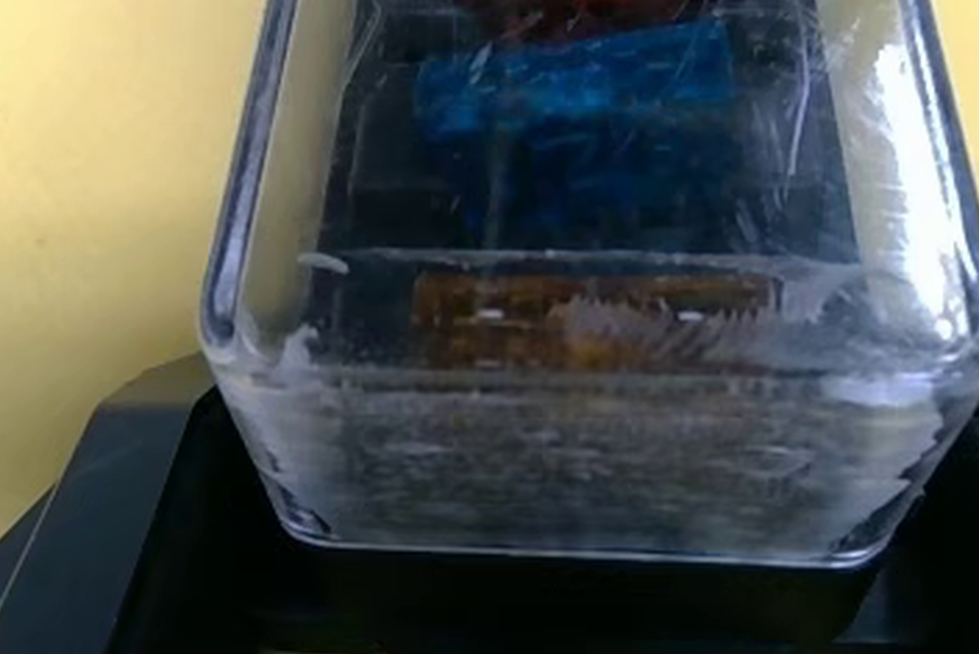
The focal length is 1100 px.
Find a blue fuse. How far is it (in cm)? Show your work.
Location: (599, 143)
Opposite edges: (433, 160), (735, 133)
Size in the image = sqrt((735 - 433)^2 + (160 - 133)^2) = 303 px
Real size: about 1.7 cm
Depth = focal length * real size / size in the image = 1100 * 1.7 / 303 = 6.2 cm
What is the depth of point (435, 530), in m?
0.07
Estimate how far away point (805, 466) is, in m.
0.06
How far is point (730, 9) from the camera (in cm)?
6.7
